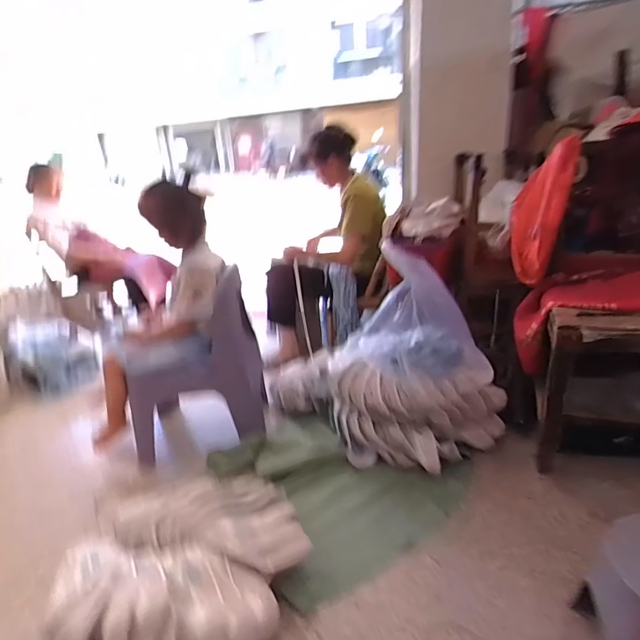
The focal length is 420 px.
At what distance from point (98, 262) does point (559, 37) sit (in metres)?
2.342

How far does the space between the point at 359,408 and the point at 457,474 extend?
1.052 ft

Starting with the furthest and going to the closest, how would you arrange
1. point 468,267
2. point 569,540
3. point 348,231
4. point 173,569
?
point 348,231 > point 468,267 > point 569,540 > point 173,569

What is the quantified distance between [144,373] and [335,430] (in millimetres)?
593

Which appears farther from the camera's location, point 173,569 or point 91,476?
point 91,476

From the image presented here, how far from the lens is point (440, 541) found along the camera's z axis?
0.997 m

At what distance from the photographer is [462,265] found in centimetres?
149.0

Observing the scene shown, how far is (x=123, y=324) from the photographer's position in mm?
2316

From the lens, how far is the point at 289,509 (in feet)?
3.230

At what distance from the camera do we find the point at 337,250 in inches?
66.01

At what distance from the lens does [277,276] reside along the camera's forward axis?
1732mm

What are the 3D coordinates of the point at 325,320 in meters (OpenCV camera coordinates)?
(0.024, 0.001, 1.876)

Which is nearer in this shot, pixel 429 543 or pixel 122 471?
pixel 429 543

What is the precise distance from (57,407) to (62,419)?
0.094 meters

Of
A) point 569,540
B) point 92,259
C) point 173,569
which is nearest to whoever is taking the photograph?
point 173,569

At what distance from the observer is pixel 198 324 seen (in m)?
1.208

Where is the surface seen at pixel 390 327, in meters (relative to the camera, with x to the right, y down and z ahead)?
(0.189, 0.019, 1.135)

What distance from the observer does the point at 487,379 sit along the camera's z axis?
1.221 m

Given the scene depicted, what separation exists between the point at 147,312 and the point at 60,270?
21.48 inches

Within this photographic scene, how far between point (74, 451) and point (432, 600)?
119.9 centimetres

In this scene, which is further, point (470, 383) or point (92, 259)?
point (92, 259)

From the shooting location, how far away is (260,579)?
33.25 inches

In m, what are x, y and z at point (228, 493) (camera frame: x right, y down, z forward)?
(-0.227, 0.429, 1.042)
